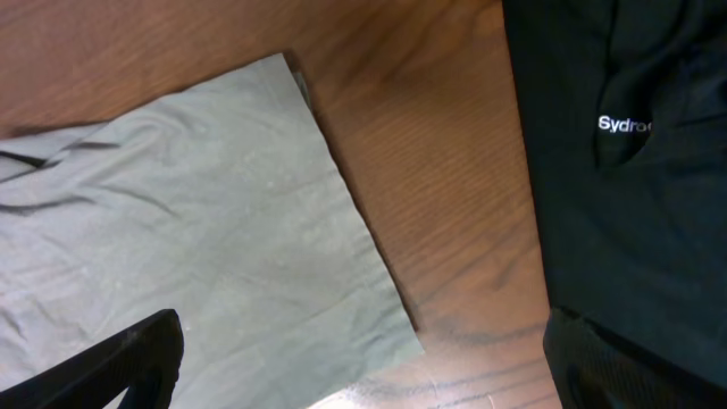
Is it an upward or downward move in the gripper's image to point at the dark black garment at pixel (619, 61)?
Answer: up
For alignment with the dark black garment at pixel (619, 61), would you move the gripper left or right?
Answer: right
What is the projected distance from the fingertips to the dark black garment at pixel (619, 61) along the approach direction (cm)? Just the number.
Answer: 21
